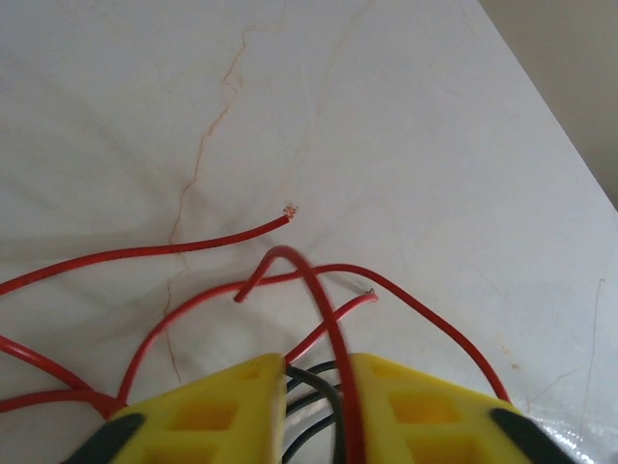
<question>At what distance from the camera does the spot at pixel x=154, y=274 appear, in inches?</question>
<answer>5.3 inches.</answer>
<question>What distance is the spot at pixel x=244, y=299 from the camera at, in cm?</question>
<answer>14.8 centimetres.</answer>
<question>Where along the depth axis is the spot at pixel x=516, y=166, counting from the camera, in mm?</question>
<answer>249 millimetres.</answer>
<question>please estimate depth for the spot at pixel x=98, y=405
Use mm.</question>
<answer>118 millimetres.</answer>
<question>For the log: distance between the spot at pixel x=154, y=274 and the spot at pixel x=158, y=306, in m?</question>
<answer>0.012 metres.</answer>
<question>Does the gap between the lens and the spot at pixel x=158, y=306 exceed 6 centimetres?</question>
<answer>Yes.</answer>
